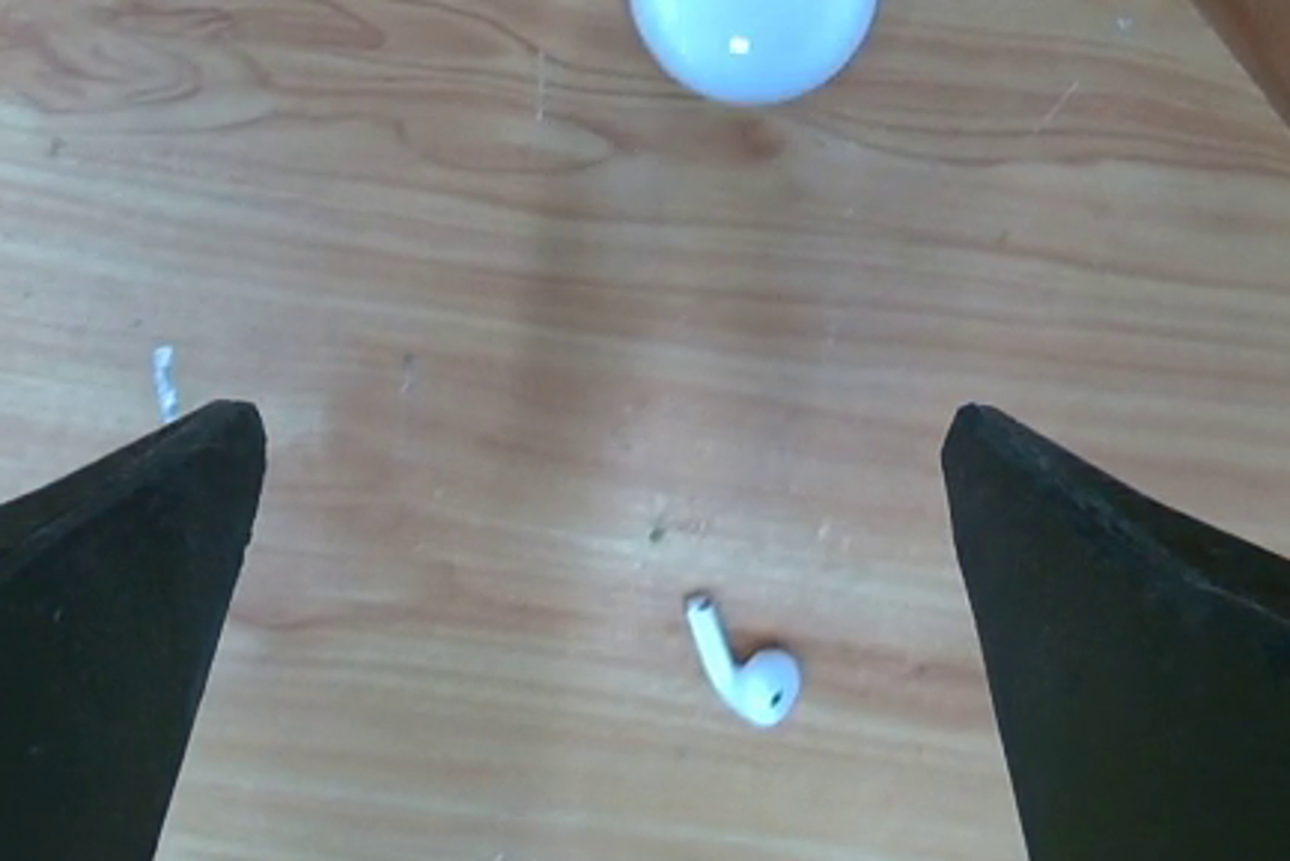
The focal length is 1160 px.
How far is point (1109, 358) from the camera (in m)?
0.261
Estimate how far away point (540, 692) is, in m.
0.261
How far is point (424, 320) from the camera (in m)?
0.245
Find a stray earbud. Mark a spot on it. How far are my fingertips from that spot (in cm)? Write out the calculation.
Where the fingertips would meet: at (599, 437), depth ~ 14.9 cm
Stray earbud: at (746, 674), depth ~ 25.8 cm
Forward = object depth - fingertip depth = 25.8 - 14.9 = 10.9 cm
Right of the fingertips ~ 2.8 cm
Down from the fingertips ~ 6.7 cm
Total distance = sqrt(forward**2 + right**2 + down**2) = sqrt(10.9**2 + 2.8**2 + 6.7**2) = 13.1 cm
